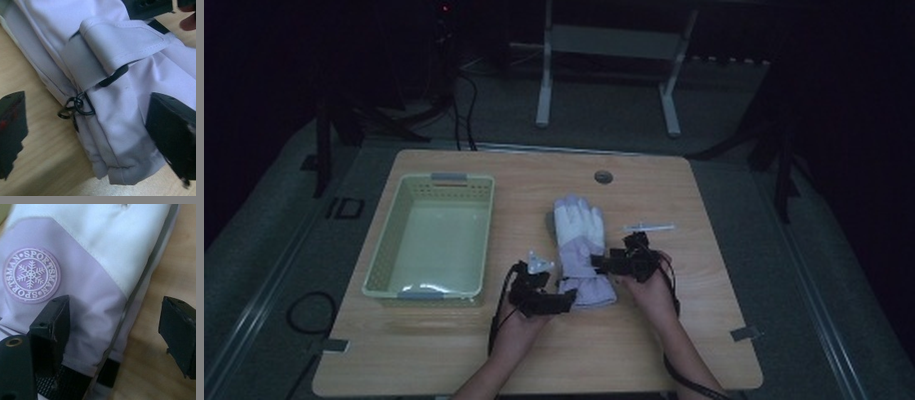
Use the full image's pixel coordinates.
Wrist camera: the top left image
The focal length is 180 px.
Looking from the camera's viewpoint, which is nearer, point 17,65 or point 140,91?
point 140,91

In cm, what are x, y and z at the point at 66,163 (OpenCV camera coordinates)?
(-2.1, 4.3, 11.5)

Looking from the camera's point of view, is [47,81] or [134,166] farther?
[47,81]

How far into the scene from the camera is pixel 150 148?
0.095 m

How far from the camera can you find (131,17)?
0.118m

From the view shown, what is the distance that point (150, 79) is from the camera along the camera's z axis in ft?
0.356

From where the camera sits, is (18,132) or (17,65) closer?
(18,132)

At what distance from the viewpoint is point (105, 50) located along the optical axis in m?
0.078

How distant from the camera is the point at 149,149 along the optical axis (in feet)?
0.311

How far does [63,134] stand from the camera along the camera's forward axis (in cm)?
12.4

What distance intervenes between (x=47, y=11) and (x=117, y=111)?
65 mm

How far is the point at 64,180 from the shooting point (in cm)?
10.9

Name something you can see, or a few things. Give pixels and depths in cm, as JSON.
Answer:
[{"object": "cuff", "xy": [125, 122], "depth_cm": 9.3}, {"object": "small black clip", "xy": [77, 106], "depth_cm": 9.0}]

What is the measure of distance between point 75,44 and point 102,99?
30mm

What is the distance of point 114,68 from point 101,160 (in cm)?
5.1

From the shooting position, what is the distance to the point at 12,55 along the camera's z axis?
139mm

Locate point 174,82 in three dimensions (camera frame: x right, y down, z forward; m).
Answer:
(0.045, -0.009, 0.114)
